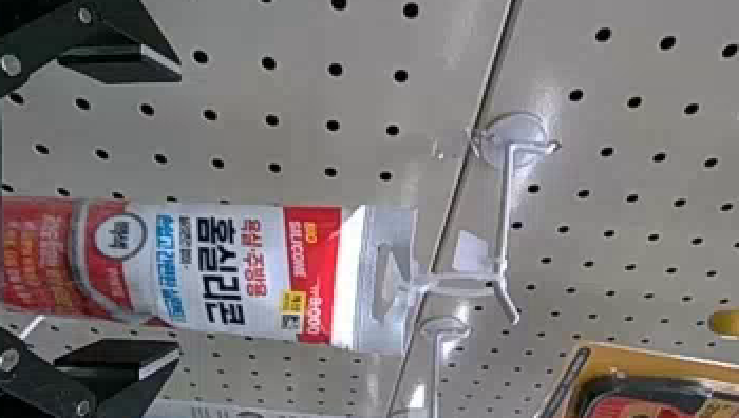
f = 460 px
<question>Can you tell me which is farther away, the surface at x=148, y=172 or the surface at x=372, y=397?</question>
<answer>the surface at x=372, y=397</answer>
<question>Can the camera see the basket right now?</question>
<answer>no</answer>
